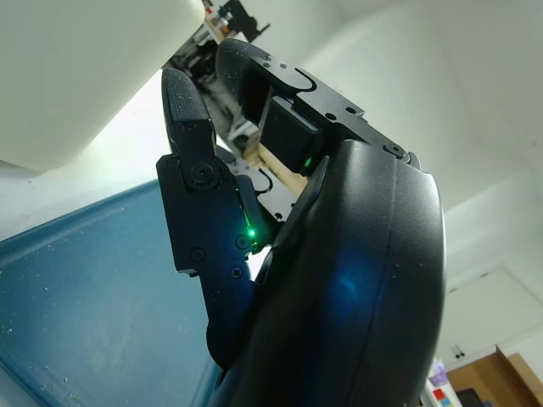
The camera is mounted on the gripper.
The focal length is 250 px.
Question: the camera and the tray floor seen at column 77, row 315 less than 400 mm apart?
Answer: Yes.

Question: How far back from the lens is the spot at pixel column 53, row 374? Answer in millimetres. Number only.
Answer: 128

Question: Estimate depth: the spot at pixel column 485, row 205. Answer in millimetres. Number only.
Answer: 3451

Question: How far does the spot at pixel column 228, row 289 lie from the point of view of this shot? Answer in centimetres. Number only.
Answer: 7.0

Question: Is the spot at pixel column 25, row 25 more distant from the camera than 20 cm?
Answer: No.

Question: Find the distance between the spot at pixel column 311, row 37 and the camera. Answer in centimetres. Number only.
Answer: 347.0

